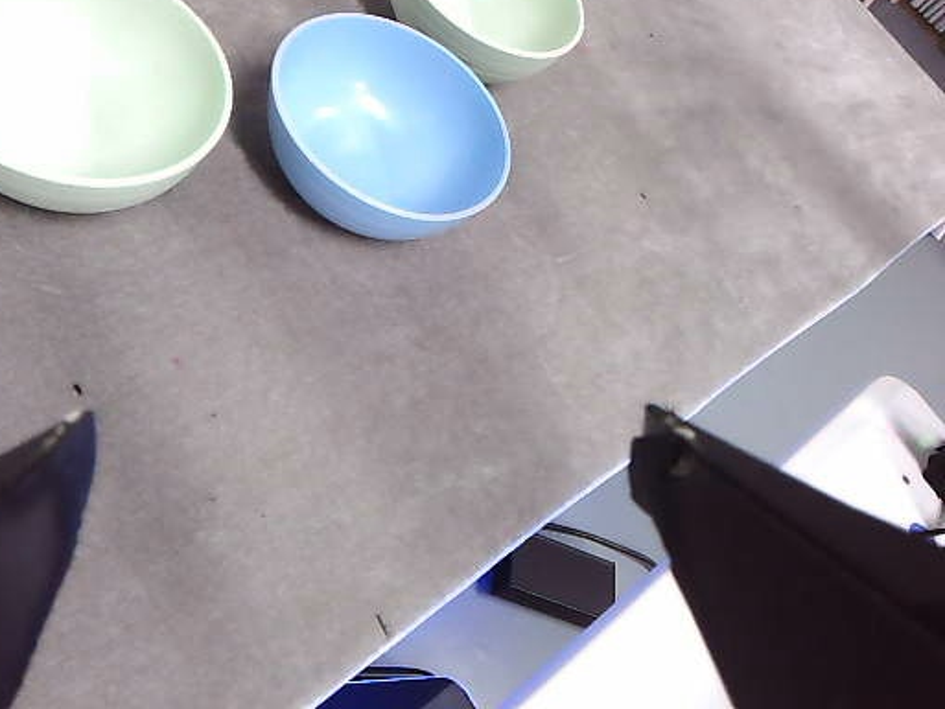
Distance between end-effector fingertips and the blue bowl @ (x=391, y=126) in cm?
roughly 37.8cm
